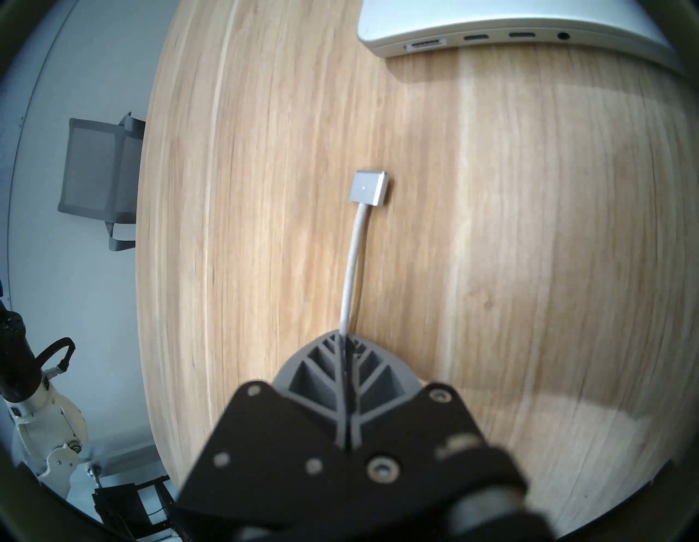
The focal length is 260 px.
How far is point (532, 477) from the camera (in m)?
0.07
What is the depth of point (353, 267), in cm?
11.2
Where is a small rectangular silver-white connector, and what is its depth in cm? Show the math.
Location: (370, 185)
Edges: (365, 203), (372, 170)
Apparent span = √((372 − 365)² + (203 − 170)²) = 34 px
Physical span ≈ 1.3 cm
Depth = focal length × physical span ÷ apparent span = 260 × 1.3 ÷ 34 = 9.9 cm
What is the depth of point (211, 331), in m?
0.21
